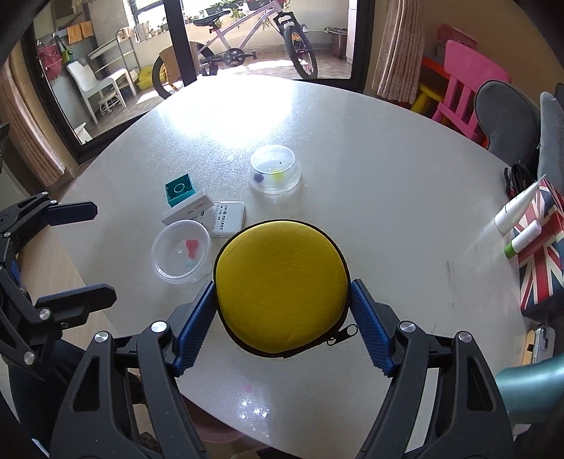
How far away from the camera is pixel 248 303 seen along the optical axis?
0.331ft

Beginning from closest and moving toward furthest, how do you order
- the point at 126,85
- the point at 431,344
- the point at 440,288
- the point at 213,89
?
the point at 431,344, the point at 440,288, the point at 213,89, the point at 126,85

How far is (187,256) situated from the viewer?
0.196 metres

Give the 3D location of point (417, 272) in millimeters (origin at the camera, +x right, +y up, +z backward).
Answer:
(129, -41, -174)

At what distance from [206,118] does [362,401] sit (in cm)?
44.6

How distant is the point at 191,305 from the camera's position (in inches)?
3.51

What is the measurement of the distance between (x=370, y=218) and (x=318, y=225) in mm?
55

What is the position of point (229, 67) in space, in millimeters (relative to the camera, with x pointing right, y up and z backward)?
(-367, 1130, -1180)

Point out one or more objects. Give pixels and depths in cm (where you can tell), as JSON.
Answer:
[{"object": "phone", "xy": [541, 343]}, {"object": "round yellow zip case", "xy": [280, 282], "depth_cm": 10.6}, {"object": "white table", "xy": [370, 177], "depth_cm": 23.8}]

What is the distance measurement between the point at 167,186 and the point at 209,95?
31.0 centimetres

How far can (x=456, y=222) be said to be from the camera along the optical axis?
19.9 centimetres

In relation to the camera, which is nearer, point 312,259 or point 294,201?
point 312,259

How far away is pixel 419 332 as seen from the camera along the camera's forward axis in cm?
6.5

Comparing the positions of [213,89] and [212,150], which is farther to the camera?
[213,89]

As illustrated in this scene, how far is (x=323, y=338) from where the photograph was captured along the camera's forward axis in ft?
0.324

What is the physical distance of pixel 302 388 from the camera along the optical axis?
0.132 meters

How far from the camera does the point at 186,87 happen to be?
1.502ft

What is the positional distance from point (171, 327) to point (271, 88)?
0.464 m
